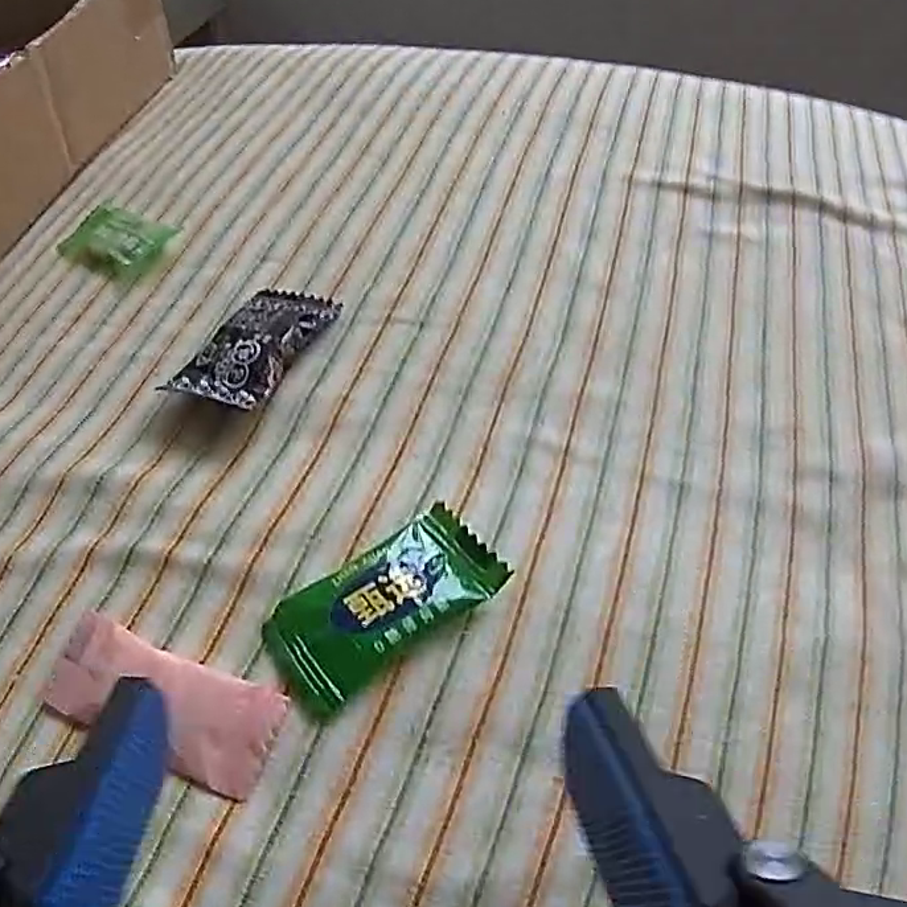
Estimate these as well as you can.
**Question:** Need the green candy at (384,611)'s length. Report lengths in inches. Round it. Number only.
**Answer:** 2

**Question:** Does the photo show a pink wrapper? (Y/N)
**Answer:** Y

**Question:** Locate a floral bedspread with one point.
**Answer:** floral bedspread not visible

